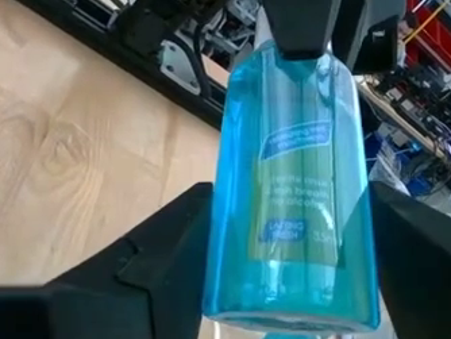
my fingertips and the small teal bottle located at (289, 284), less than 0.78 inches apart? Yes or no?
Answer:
No.
